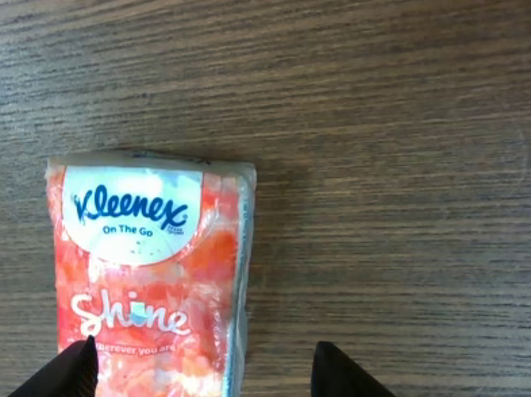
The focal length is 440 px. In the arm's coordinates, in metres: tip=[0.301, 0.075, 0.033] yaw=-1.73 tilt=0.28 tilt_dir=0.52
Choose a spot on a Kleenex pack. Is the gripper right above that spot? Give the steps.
Kleenex pack: pixel (147, 284)
Going straight down, the gripper lands at: (216, 321)
Offset right in the picture ≈ -0.019 m
Offset up in the picture ≈ 0.008 m
Picture right, in the arm's axes = (cos(yaw), sin(yaw)) = (cos(-1.73), sin(-1.73)) = (-0.159, -0.987)
Picture up, in the arm's axes = (-sin(yaw), cos(yaw)) = (0.987, -0.159)
Move = offset right × picture right + offset up × picture up = -0.019 × (-0.159, -0.987) + 0.008 × (0.987, -0.159) = (0.011, 0.017) m
New position = tip + move = (0.301, 0.075) + (0.011, 0.017) = (0.312, 0.092) m
Length of the move = √(0.011² + 0.017²) = 0.02025 m
Lined up (within 0.02 m)? 0.02025 ≥ 0.02, so no
